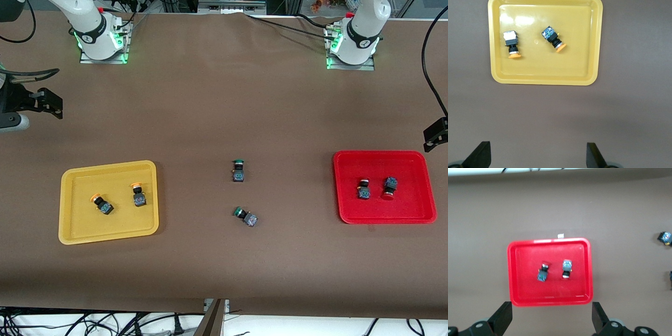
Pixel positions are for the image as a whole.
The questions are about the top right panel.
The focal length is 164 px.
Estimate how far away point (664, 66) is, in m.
0.533
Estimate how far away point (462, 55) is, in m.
0.532
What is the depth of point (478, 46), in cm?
52.6
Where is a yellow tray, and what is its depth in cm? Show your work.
Pixel: (545, 80)
Edge pixels: (489, 38), (600, 40)
Size in the image = √((600 − 489)² + (40 − 38)²) = 111 px
Physical size ≈ 33.8 cm
Distance from the camera = focal length × physical size ÷ size in the image = 164 × 33.8 ÷ 111 = 49.9 cm
